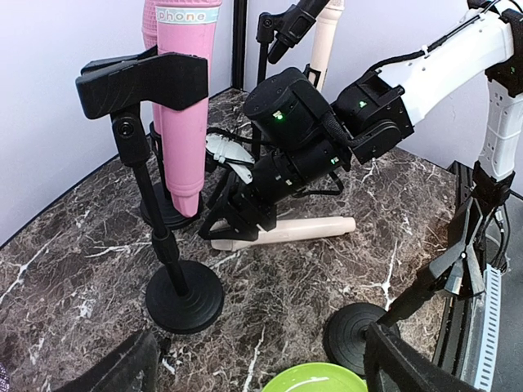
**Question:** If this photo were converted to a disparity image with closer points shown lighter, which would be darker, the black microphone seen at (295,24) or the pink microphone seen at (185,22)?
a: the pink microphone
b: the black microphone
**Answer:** b

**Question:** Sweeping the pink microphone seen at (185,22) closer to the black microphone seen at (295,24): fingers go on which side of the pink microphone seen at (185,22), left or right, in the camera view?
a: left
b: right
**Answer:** a

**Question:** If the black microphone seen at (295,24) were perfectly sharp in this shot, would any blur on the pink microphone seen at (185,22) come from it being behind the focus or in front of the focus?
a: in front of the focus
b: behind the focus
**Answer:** a

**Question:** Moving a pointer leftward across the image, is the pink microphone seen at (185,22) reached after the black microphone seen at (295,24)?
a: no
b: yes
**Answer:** b

